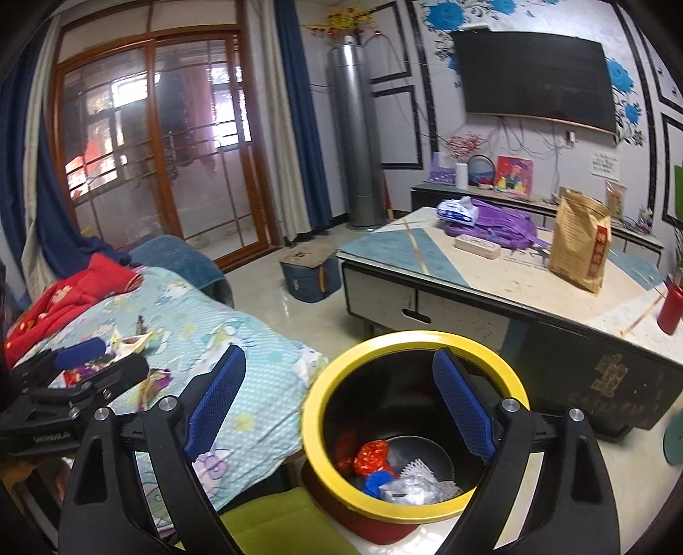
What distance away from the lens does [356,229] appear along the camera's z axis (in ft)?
7.975

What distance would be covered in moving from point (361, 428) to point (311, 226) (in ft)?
6.580

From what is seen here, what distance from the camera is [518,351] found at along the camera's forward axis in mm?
566

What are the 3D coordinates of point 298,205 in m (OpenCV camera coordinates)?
(-0.341, -0.624, 2.100)

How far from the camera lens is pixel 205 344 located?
0.321 m

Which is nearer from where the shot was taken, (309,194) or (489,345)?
(489,345)

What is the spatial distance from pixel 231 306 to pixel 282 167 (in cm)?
131.3

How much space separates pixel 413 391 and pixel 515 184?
183.0cm

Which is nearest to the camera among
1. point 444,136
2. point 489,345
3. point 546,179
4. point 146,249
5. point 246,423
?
point 246,423

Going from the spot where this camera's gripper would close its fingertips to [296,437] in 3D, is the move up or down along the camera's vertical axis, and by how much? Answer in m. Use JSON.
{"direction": "down", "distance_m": 0.133}

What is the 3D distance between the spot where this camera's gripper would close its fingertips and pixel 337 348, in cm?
100.2

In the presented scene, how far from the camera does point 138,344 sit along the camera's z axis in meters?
0.285

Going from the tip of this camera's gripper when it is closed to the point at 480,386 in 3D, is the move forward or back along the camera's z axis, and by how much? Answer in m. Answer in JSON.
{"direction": "back", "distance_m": 0.047}

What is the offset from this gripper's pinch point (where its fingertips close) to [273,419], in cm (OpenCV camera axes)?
(-7.0, 10.9, 11.1)

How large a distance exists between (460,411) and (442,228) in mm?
1022

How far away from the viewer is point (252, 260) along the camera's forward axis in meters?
2.157

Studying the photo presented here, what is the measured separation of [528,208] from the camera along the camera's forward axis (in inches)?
49.75

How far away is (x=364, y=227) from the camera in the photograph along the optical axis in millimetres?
2430

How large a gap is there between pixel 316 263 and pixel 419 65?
195.5 centimetres

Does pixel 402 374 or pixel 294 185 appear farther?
pixel 294 185

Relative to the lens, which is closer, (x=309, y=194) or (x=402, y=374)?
(x=402, y=374)

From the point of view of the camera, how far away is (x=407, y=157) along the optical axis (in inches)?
85.20

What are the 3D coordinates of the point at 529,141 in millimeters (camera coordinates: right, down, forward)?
(1385, -1018, 1329)

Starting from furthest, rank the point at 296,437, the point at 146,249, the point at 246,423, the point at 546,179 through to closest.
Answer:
the point at 546,179, the point at 146,249, the point at 296,437, the point at 246,423

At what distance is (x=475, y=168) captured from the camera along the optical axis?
1.726m

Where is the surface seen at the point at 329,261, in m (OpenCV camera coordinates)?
(-0.055, -0.103, 1.401)

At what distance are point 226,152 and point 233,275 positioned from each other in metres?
1.027
